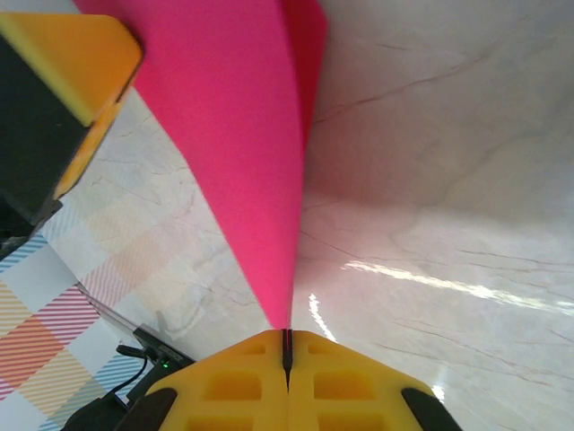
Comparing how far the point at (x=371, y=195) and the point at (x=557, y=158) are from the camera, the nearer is the point at (x=557, y=158).
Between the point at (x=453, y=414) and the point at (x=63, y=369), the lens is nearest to the point at (x=453, y=414).
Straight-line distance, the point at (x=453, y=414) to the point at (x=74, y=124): 18.0 cm.
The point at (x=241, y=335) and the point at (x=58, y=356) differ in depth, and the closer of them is the point at (x=241, y=335).
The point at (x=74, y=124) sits 10.5 cm from the camera.
